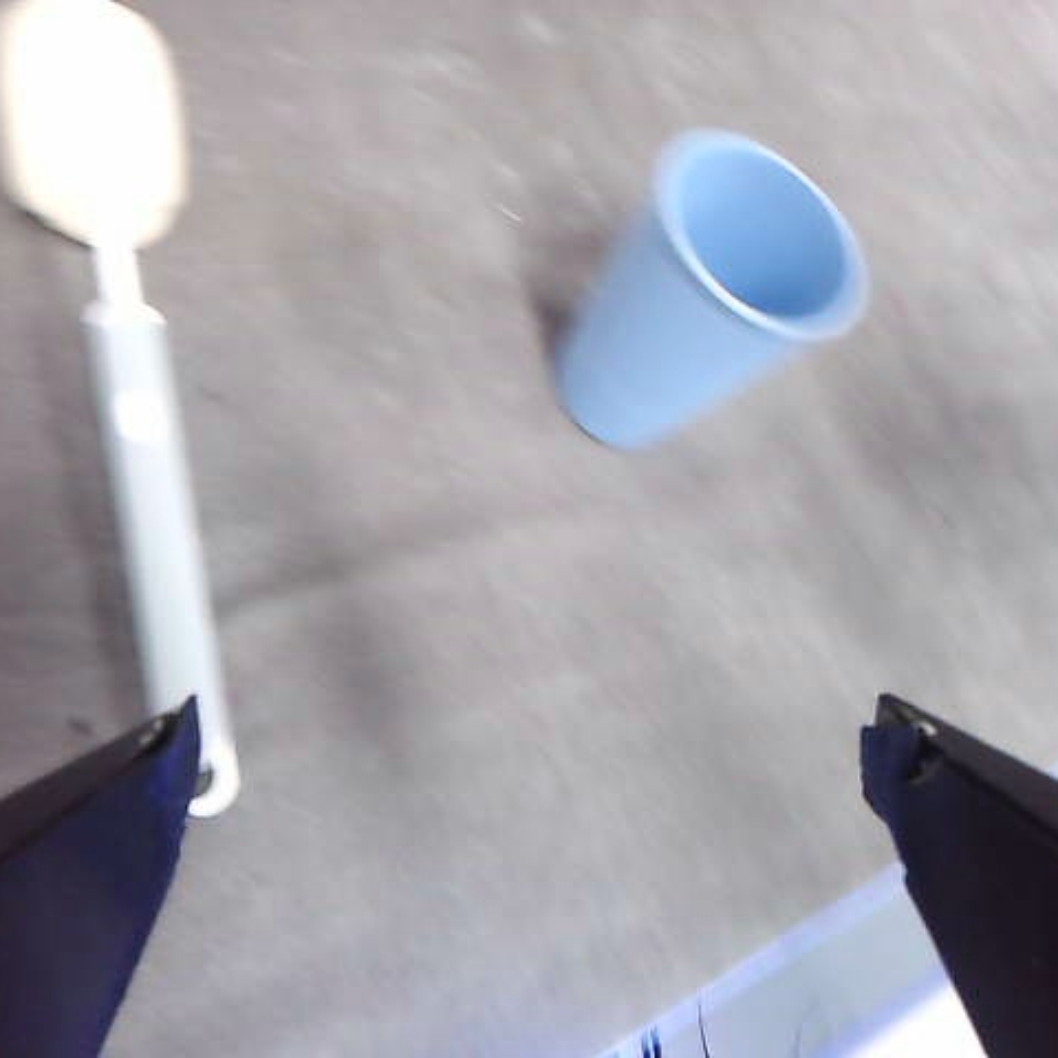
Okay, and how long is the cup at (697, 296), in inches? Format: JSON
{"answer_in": 4.6}
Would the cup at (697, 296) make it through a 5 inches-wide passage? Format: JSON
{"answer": true}
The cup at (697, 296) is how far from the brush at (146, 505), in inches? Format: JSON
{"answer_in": 7.5}
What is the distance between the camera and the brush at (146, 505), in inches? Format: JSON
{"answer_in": 12.1}
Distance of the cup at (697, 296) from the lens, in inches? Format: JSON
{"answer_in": 13.2}
